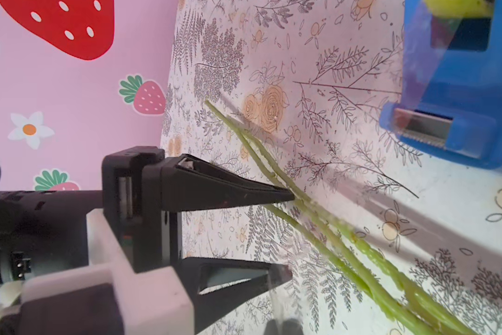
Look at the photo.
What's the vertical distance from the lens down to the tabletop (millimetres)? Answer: 153 millimeters
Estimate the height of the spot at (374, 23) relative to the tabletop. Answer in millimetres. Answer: 0 millimeters
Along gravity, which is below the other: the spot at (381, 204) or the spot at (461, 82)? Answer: The spot at (381, 204)
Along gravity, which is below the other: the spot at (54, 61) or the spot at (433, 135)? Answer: The spot at (433, 135)
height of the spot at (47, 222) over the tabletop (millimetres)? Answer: 157 millimeters
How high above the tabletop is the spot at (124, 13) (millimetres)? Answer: 76 millimeters
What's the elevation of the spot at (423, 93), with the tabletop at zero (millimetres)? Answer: 36 millimeters
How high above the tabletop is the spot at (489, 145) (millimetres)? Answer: 28 millimeters
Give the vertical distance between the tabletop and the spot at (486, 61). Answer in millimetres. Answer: 33 millimeters
